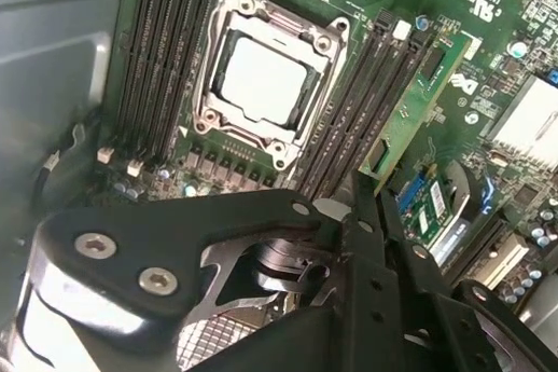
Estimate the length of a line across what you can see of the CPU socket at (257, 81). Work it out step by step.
Physical size: about 8.3 cm
Opposite edges: (232, 136), (291, 11)
Apparent size = sqrt((291 - 232)^2 + (136 - 11)^2) = 138 px
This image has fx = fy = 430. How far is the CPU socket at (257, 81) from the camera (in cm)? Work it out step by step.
Distance = focal length * physical size / apparent size = 430 * 8.3 / 138 = 25.9 cm
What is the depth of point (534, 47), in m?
0.23
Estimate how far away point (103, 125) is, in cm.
28.1
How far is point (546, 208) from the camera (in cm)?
28.5
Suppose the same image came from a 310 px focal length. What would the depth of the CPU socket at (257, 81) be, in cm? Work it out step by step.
Distance = focal length * physical size / apparent size = 310 * 8.3 / 138 = 18.6 cm
